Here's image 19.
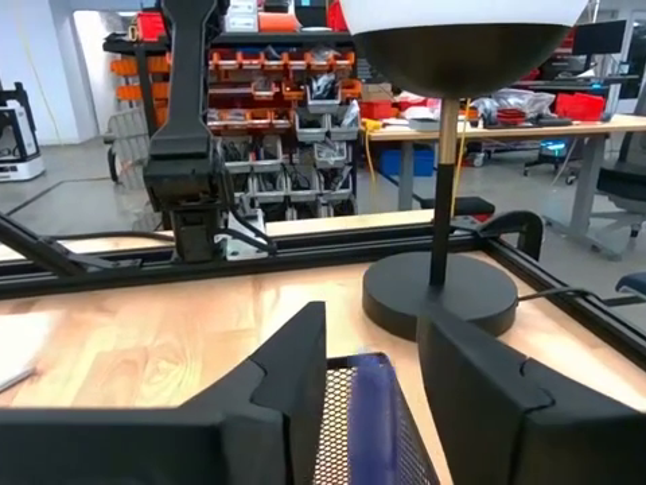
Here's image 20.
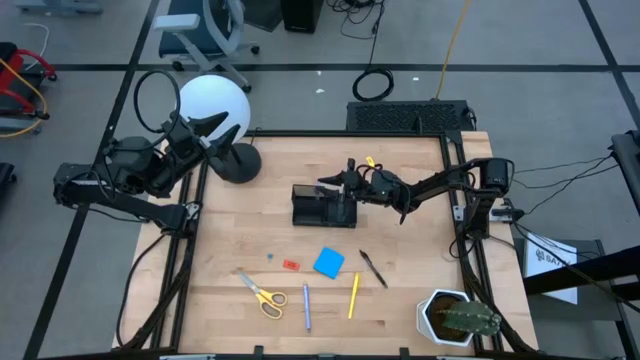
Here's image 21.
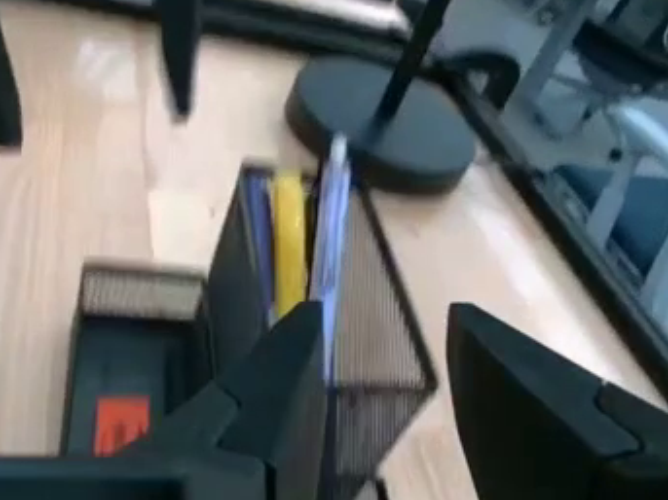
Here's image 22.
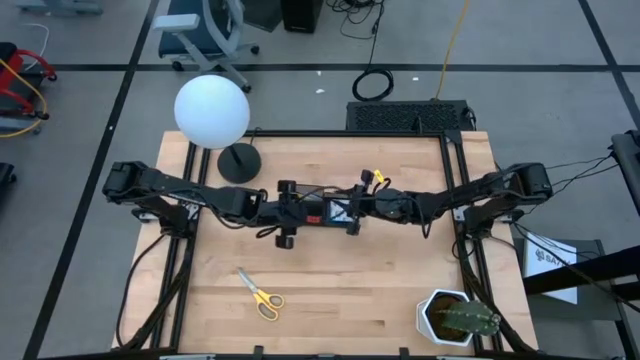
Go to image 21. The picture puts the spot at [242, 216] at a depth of 0.24 m.
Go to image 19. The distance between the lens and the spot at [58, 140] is 5.13 m.
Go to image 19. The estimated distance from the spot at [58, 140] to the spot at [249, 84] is 4.22 m.
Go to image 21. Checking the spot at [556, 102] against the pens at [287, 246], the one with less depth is the pens at [287, 246].
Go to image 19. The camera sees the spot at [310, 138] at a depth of 2.01 m.
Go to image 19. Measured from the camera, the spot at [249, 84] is 2.01 m away.
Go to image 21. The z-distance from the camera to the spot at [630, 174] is 1.39 m.
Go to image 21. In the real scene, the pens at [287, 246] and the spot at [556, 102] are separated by 3.12 m, point to point.
